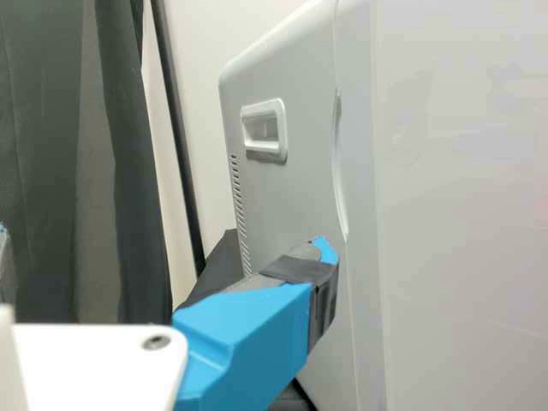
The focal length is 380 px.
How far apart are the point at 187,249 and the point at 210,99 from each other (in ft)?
1.495

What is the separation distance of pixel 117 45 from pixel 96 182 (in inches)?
10.59

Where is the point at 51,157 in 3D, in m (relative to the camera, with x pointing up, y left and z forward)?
(0.091, 0.412, 0.725)

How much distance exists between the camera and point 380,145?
0.193 metres

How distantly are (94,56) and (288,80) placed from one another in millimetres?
597

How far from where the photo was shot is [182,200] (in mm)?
1165

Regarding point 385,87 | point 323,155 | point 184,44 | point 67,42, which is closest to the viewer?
point 385,87

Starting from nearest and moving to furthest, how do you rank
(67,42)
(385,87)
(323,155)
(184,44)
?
1. (385,87)
2. (323,155)
3. (67,42)
4. (184,44)

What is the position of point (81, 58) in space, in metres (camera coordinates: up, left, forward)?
(0.273, 0.351, 0.716)

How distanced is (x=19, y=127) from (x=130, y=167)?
0.198m

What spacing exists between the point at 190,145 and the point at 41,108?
0.461 metres

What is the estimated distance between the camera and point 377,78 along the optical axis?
18.7cm

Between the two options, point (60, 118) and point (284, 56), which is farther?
point (60, 118)

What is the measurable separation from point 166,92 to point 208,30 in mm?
205

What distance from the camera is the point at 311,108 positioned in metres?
0.244

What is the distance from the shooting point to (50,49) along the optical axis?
0.707m

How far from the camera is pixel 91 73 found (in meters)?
0.725

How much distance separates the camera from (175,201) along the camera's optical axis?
1158mm

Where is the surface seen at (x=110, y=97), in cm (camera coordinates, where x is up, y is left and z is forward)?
(21.3, 31.3, 75.2)

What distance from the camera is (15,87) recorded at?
2.290 ft

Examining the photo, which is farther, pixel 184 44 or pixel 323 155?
pixel 184 44

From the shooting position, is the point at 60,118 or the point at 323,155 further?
the point at 60,118

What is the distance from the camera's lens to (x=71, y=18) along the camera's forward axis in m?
0.707
